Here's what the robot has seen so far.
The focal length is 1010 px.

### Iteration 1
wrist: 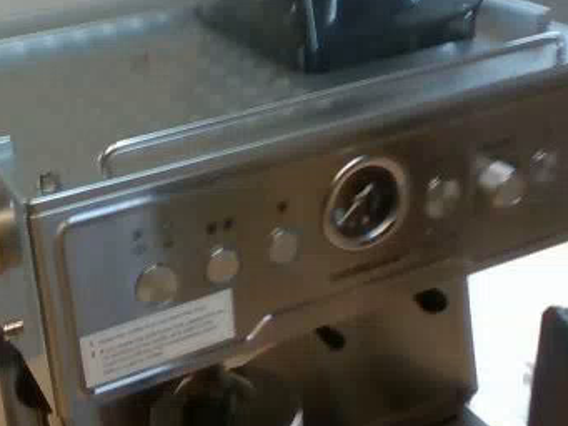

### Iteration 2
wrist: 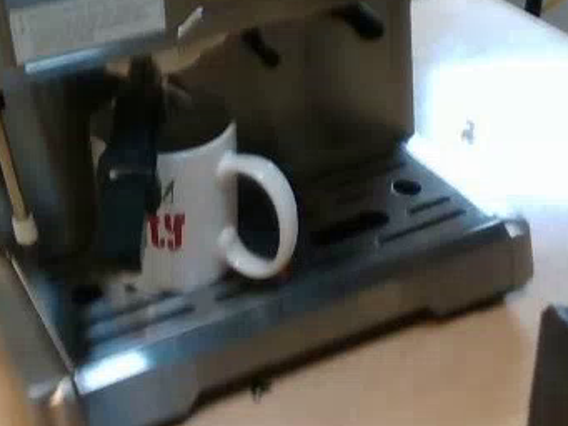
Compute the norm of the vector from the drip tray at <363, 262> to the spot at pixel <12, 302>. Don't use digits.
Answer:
twenty centimetres
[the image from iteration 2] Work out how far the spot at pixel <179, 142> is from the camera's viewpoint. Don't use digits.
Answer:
fifty-two centimetres
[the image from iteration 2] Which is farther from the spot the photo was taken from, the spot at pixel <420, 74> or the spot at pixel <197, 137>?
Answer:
the spot at pixel <420, 74>
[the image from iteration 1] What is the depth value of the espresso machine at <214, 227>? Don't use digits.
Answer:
forty-two centimetres
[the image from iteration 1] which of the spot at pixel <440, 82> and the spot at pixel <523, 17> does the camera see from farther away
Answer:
the spot at pixel <523, 17>
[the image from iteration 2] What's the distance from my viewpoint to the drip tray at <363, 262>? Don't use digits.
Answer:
fifty-nine centimetres
